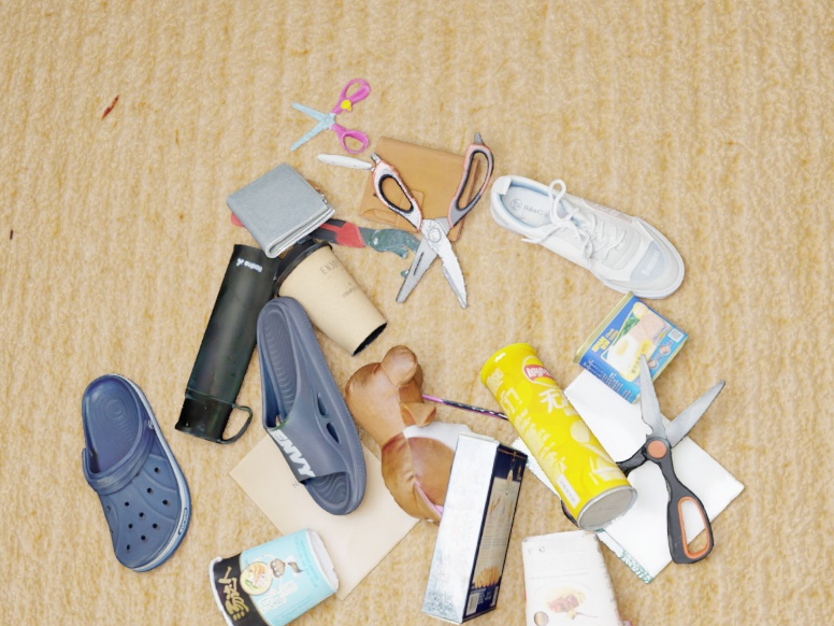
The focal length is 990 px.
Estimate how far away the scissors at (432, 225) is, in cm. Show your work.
Edges: (466, 147), (466, 307)
True span across the view: about 19.3 cm
Span in pixels = 307 - 147 = 160 px
Depth = focal length * true span / span in pixels = 990 * 19.3 / 160 = 119.4 cm
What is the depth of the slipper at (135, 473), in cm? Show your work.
Edges: (95, 379), (166, 560)
True span across the view: about 24.0 cm
Span in pixels = sqrt((166 - 95)^2 + (560 - 379)^2) = 194 px
Depth = focal length * true span / span in pixels = 990 * 24.0 / 194 = 122.5 cm
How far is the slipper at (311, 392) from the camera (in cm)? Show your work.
Edges: (261, 310), (349, 513)
True span across the view: about 25.7 cm
Span in pixels = sqrt((349 - 261)^2 + (513 - 310)^2) = 221 px
Depth = focal length * true span / span in pixels = 990 * 25.7 / 221 = 115.1 cm
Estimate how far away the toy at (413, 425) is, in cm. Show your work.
Edges: (353, 373), (443, 509)
True span across the view: about 18.3 cm
Span in pixels = sqrt((443 - 353)^2 + (509 - 373)^2) = 163 px
Depth = focal length * true span / span in pixels = 990 * 18.3 / 163 = 111.1 cm
